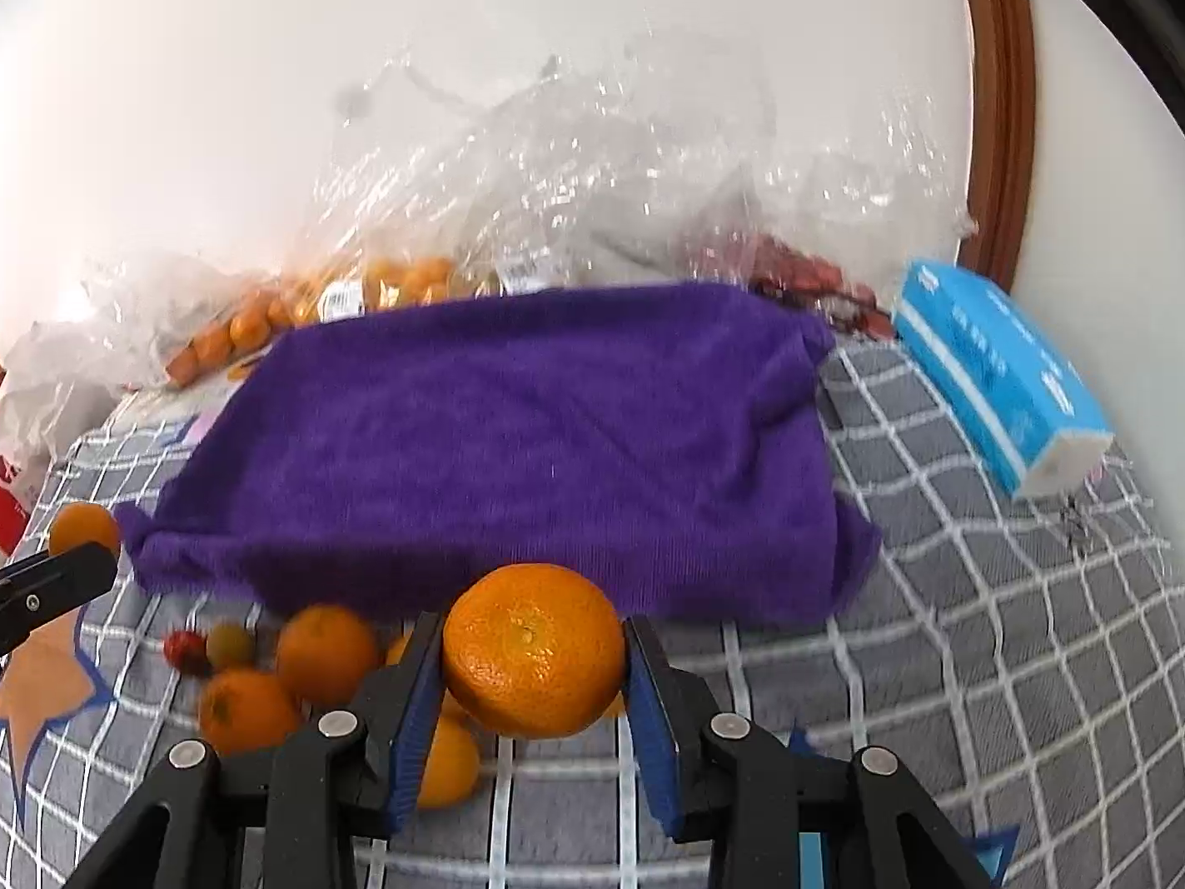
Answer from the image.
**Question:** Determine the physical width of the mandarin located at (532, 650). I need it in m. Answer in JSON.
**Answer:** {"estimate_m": 0.037}

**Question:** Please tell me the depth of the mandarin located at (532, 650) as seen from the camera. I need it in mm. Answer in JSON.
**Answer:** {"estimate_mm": 96}

